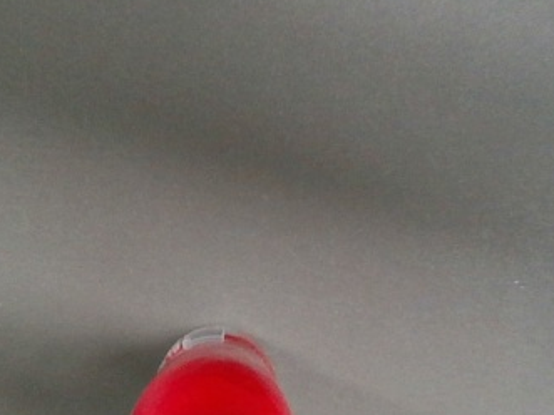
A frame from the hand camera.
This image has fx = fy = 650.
Tell me the distance from the viewpoint to the spot at x=77, y=395.
Roughly 0.289 metres.
How far from the camera would you say the spot at x=320, y=265 is?
Roughly 0.310 metres.
need distance the spot at x=159, y=281 to the spot at x=77, y=395
Roughly 0.066 metres.
From the camera's point of view, is the spot at x=159, y=281 more than 0.62 metres away?
No.
